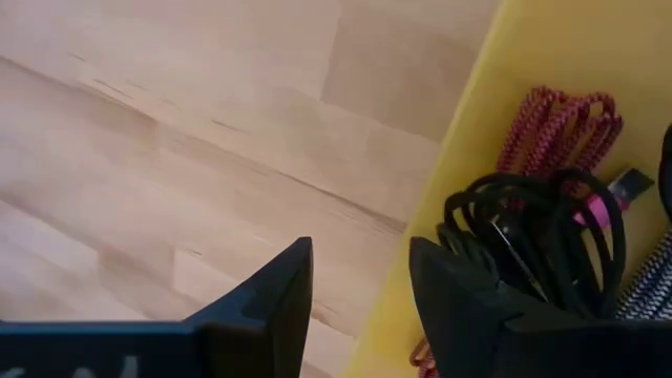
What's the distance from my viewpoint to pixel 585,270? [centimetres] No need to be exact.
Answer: The depth is 14cm.
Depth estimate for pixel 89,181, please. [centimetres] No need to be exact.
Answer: About 26cm.
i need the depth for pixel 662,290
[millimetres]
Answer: 139mm or so.
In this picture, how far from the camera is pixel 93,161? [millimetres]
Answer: That's 254mm.
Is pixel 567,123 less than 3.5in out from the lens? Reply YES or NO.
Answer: NO
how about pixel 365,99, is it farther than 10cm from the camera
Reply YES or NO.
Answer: YES
